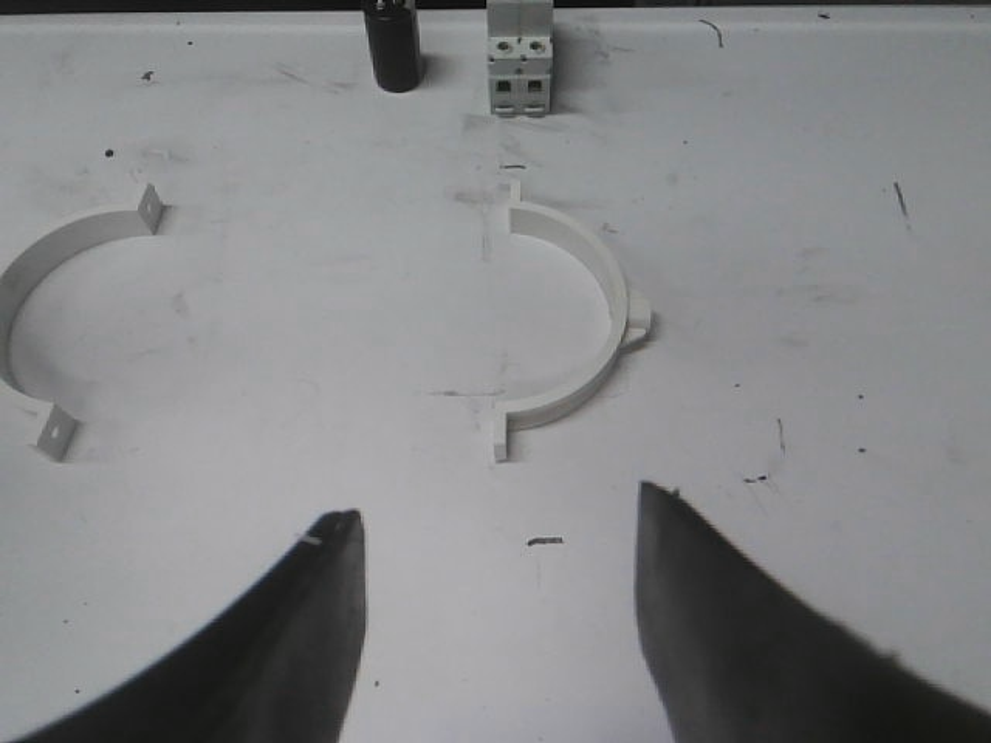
Suppose someone nudged the curved strip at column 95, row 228 farther from the gripper. In the camera's view, would it shift right or left?
left
In a mirrored copy of this image, which would be further left, the curved strip or the breaker?
the breaker
Scanning the photo from top to bottom, which of the curved strip or the breaker would you reach first?
the breaker
